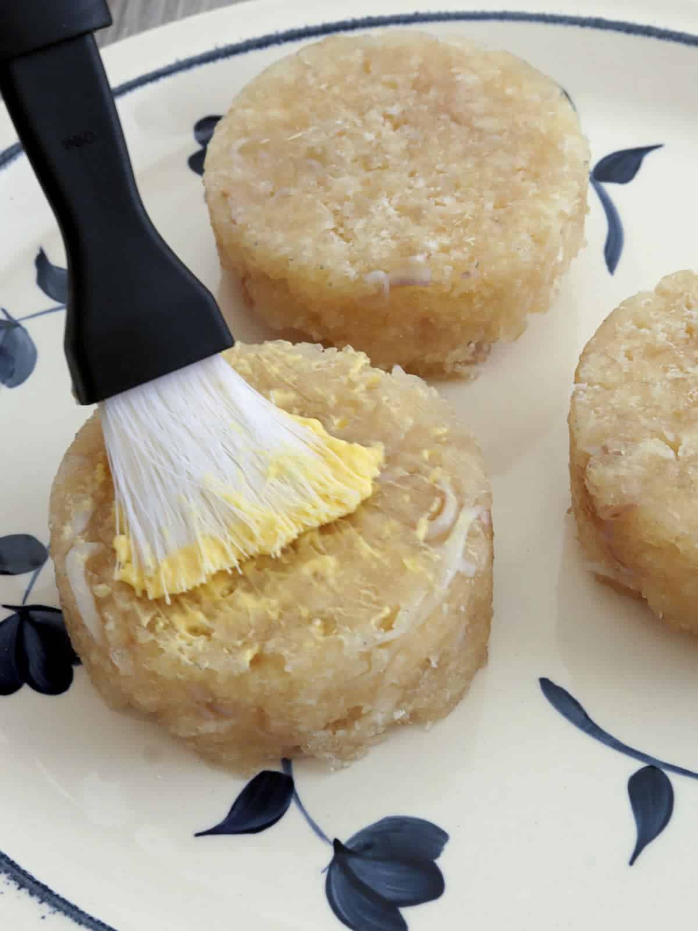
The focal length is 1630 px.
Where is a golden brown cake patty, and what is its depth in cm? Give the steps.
Location: (311, 600)
Edges: (95, 682), (486, 491)
Apparent span = sqrt((486 - 95)^2 + (682 - 491)^2) = 435 px
True span: about 9.1 cm
Distance from the camera = focal length * true span / apparent span = 1630 * 9.1 / 435 = 34.1 cm
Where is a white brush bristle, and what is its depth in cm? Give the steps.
Location: (217, 473)
Edges: (111, 468), (367, 484)
Apparent span = sqrt((367 - 111)^2 + (484 - 468)^2) = 256 px
True span: about 5.3 cm
Distance from the camera = focal length * true span / apparent span = 1630 * 5.3 / 256 = 33.7 cm
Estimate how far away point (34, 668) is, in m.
0.366
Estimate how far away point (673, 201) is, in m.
0.458
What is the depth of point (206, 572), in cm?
33.3
